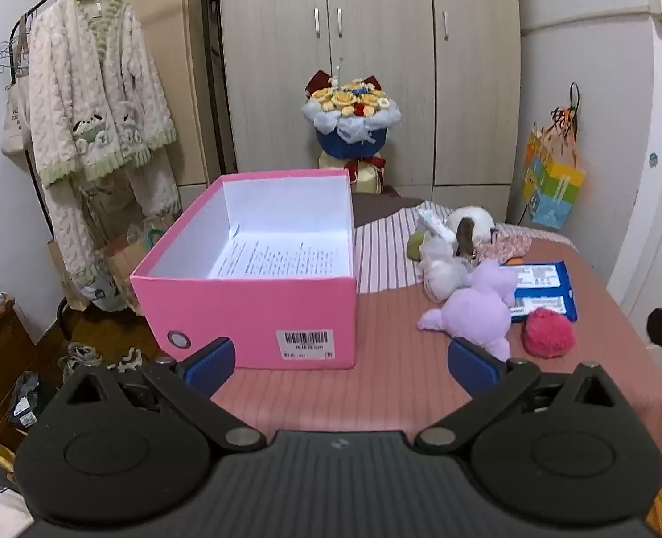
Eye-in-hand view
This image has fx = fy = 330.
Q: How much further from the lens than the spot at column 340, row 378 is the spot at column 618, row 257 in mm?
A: 281
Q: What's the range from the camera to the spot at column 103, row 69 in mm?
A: 726
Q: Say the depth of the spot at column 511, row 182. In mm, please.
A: 1170
